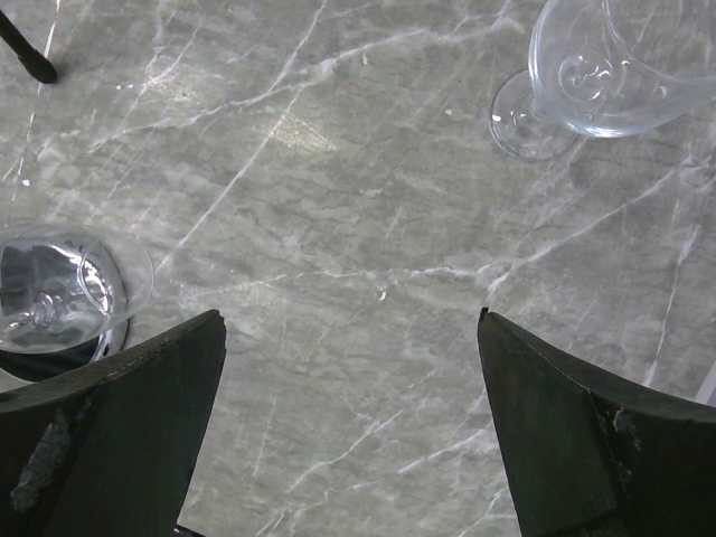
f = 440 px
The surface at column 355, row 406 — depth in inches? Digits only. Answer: 14.9
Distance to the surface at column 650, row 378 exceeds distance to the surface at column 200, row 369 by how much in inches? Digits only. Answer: 8.7
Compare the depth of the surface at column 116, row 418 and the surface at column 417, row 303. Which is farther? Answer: surface at column 417, row 303
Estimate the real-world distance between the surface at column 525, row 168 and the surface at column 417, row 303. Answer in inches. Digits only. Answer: 5.3
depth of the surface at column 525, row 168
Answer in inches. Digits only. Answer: 13.3
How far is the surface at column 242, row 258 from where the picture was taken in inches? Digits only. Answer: 14.6
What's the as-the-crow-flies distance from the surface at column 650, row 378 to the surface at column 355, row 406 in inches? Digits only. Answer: 9.5
